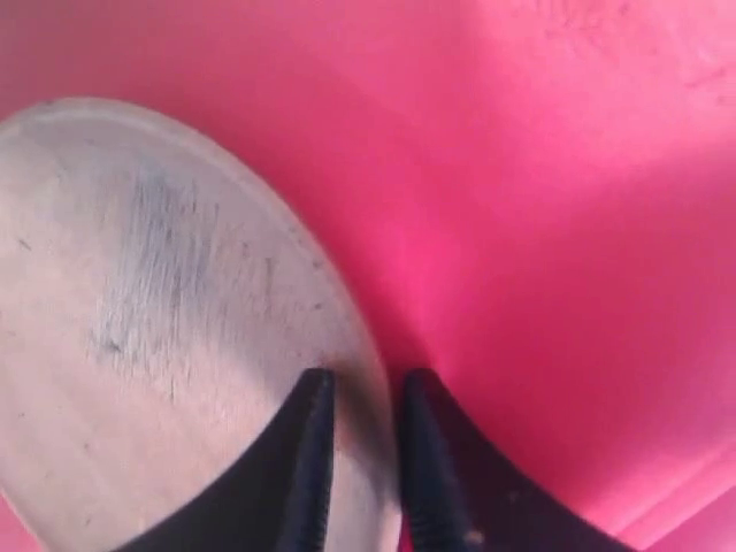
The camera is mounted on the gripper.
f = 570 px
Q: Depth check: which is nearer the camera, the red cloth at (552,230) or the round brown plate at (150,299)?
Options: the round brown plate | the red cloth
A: the red cloth
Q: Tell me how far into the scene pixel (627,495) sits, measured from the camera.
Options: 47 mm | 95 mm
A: 95 mm
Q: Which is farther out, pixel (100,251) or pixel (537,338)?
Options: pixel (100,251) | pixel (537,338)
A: pixel (100,251)
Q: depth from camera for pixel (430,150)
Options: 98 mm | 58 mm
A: 98 mm
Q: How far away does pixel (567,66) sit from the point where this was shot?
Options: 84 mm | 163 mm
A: 84 mm
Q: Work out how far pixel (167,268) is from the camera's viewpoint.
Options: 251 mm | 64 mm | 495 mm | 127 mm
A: 127 mm
